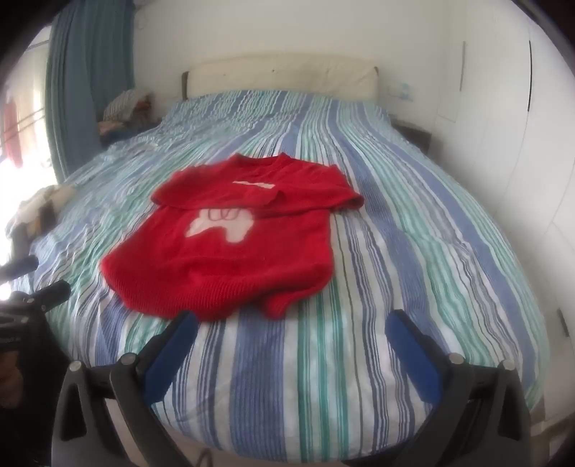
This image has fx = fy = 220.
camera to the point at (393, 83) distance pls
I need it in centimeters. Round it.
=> 134
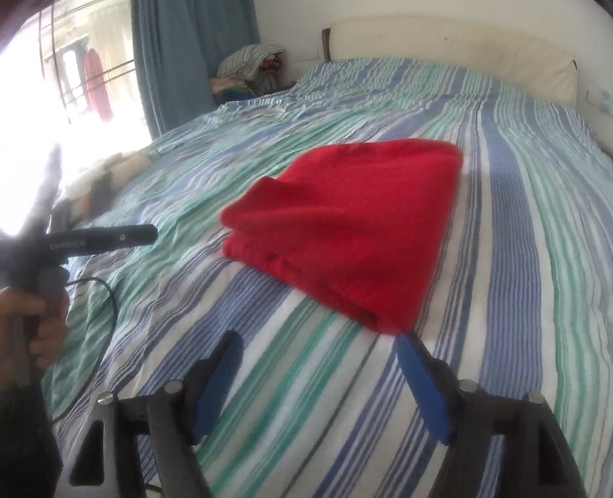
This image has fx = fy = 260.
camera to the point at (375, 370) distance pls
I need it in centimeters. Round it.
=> 13
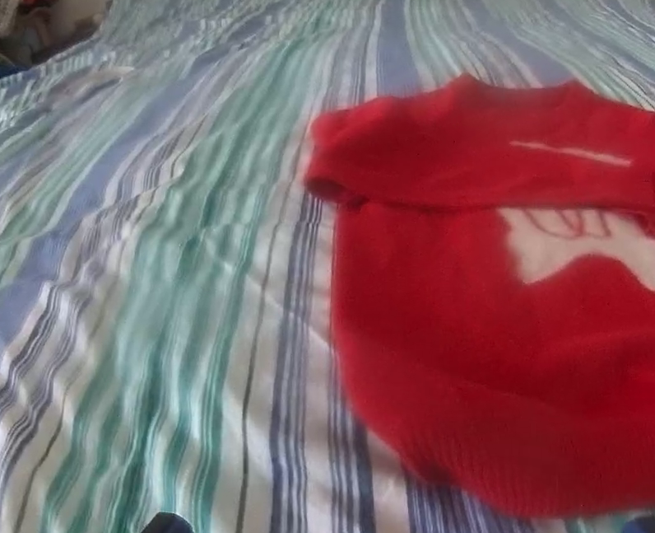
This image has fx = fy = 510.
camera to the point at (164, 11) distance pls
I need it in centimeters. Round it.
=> 136
